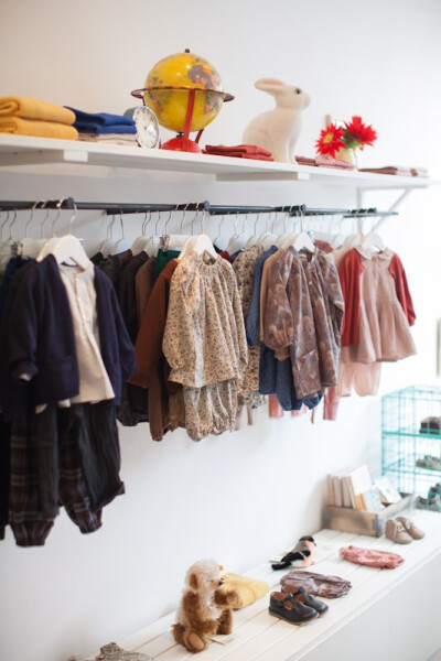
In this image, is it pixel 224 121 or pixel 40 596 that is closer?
pixel 40 596

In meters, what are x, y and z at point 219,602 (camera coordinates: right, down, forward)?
(0.00, 0.89, 2.69)

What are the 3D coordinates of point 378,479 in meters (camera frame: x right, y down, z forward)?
(0.73, 0.69, 3.80)

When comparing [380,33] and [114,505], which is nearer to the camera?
[114,505]

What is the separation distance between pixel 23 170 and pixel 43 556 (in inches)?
45.9

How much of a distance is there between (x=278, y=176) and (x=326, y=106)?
3.23ft

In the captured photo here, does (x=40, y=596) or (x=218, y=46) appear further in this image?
(x=218, y=46)

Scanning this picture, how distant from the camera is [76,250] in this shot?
204 centimetres

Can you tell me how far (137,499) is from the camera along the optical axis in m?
2.80

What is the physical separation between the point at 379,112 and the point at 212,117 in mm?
1633

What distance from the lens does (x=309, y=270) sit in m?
2.78

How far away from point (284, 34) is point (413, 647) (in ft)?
8.20

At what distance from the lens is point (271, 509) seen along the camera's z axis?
341 cm

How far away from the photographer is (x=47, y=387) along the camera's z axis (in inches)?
73.2

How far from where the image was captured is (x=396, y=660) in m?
3.07

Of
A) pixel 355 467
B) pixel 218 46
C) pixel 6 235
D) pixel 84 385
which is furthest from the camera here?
pixel 355 467

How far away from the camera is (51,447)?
1.89 m

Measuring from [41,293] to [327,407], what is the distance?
1722 millimetres

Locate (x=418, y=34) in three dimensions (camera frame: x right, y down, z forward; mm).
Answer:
(999, -1495, 4148)

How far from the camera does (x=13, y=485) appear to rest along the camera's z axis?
191 centimetres

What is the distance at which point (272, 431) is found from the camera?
134 inches

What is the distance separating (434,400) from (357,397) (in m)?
0.36

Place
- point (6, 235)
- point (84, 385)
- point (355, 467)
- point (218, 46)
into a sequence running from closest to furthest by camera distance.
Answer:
point (84, 385) < point (6, 235) < point (218, 46) < point (355, 467)
